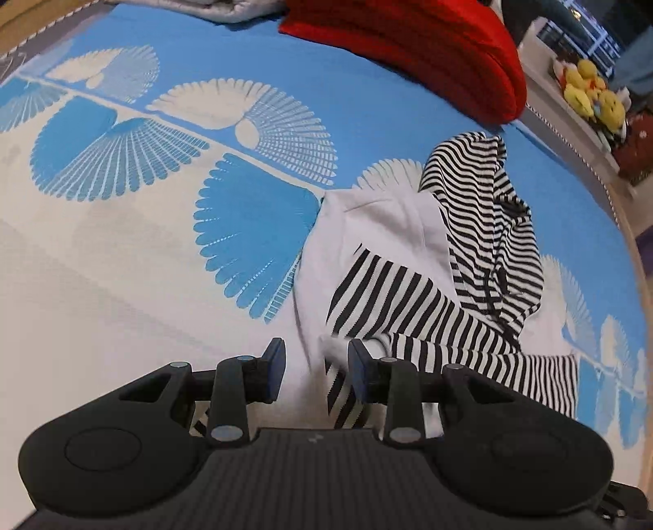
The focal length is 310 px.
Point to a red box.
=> I'd need a view that shows the red box, and this one doesn't.
